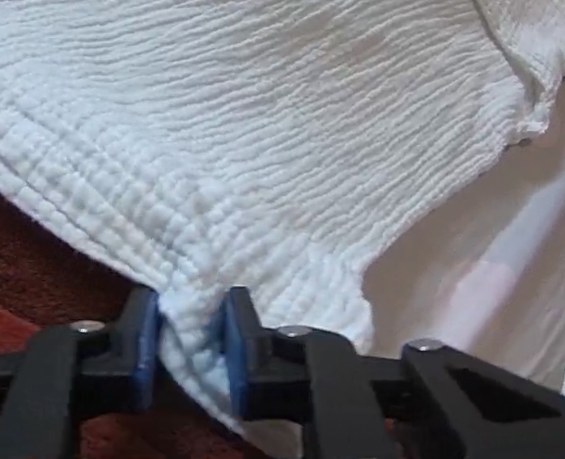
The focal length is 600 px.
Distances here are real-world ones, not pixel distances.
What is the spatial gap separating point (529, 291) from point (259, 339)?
0.334 metres

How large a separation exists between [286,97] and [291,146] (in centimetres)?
2.7

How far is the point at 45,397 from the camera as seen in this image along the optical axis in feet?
0.241

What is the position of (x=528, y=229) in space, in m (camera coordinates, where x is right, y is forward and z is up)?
(0.172, 0.396, -0.003)

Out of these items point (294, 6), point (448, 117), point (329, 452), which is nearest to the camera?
point (329, 452)

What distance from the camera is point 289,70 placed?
1.023ft

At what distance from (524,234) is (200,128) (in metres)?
0.242

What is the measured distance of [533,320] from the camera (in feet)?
1.268

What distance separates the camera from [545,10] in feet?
1.510

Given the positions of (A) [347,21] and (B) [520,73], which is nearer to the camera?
(A) [347,21]

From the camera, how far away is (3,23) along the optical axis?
0.727 feet

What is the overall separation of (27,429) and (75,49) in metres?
0.216

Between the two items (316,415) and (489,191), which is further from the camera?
(489,191)

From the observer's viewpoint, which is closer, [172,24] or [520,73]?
[172,24]

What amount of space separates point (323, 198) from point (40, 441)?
0.244m

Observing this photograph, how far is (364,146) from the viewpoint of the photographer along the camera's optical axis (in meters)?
0.325

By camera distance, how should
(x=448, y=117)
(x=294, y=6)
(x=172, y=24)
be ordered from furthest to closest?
1. (x=448, y=117)
2. (x=294, y=6)
3. (x=172, y=24)

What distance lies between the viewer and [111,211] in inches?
5.98

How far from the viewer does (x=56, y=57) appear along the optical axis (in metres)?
0.235

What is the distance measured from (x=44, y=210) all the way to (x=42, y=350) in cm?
7.4

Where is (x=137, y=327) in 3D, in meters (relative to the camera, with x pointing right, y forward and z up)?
(-0.026, 0.109, -0.018)

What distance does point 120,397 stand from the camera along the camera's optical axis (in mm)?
93

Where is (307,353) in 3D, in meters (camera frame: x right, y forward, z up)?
(0.004, 0.097, -0.020)
